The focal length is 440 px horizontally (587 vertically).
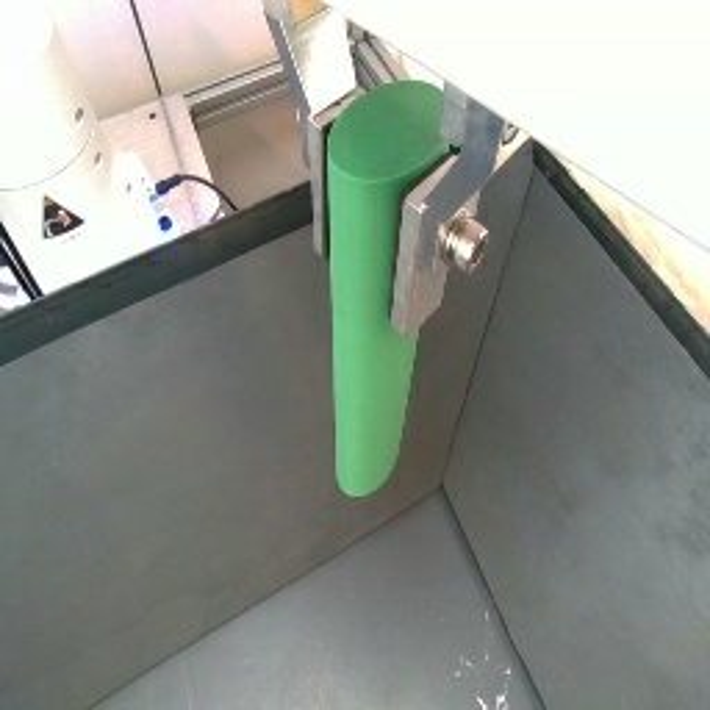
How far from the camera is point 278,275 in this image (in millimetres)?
325

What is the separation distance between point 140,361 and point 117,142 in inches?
16.50

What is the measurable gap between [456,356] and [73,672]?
0.358 m

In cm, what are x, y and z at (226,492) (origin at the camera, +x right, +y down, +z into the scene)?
(-9.5, 7.9, 34.1)

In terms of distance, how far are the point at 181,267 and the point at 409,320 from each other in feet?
0.887

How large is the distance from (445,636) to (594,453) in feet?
0.536

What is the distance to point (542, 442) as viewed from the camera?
0.349 meters

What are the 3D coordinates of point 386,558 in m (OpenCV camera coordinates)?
(0.036, 0.134, 0.387)

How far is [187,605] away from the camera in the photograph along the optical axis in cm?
34.7

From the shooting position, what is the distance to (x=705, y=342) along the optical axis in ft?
0.975

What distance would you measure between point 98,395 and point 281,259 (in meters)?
0.147

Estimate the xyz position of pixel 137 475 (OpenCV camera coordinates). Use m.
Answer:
(-0.154, 0.065, 0.318)

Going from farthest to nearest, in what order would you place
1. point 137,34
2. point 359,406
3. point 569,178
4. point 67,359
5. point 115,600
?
point 137,34 > point 569,178 > point 115,600 > point 67,359 > point 359,406

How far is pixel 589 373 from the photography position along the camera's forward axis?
13.02 inches

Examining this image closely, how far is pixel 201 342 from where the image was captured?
0.316 metres

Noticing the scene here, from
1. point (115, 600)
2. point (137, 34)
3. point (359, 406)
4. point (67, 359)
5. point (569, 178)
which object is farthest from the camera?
point (137, 34)

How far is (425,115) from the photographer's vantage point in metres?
0.132

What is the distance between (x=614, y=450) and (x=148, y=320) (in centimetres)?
34.2

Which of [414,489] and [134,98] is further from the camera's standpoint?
[134,98]

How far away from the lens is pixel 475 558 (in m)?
0.385

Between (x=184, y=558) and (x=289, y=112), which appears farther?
(x=289, y=112)

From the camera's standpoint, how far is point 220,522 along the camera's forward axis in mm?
344

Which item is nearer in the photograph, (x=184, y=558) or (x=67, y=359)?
(x=67, y=359)
